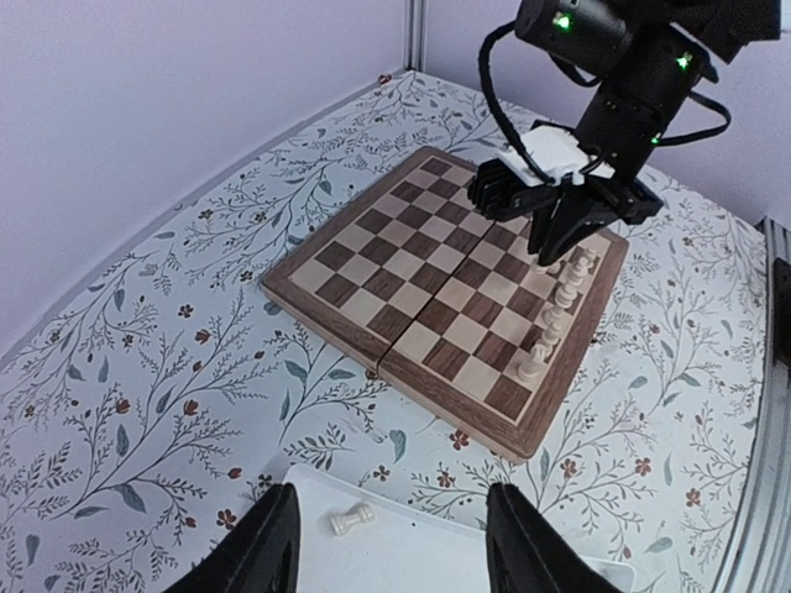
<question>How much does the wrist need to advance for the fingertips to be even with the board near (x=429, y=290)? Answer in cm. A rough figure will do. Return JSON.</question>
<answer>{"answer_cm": 28}</answer>
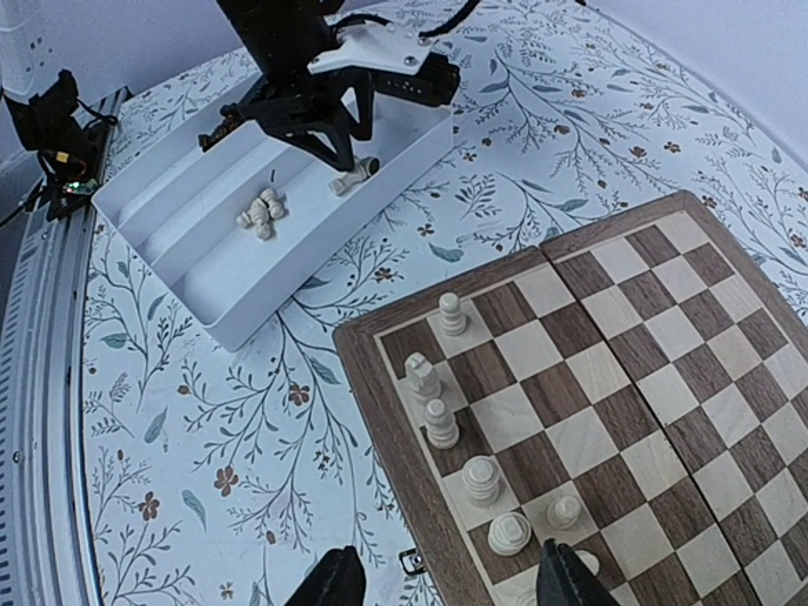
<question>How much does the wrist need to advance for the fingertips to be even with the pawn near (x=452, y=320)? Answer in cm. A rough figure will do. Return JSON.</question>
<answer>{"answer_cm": 19}</answer>
